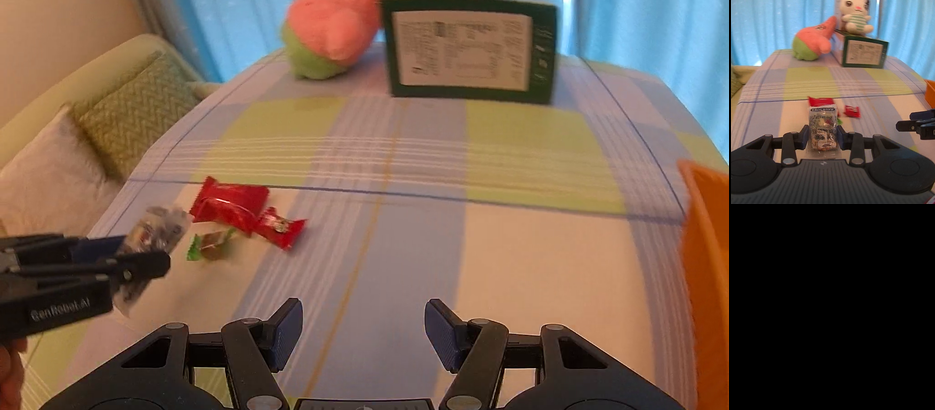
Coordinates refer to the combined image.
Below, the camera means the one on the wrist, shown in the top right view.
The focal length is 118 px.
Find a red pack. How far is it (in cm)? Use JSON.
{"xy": [820, 101], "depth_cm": 24.8}
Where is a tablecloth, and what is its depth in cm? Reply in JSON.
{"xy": [881, 109], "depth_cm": 27.6}
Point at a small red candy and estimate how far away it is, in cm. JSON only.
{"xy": [852, 111], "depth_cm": 24.6}
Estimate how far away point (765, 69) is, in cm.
40.3
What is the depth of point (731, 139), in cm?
18.1
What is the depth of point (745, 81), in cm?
86.3
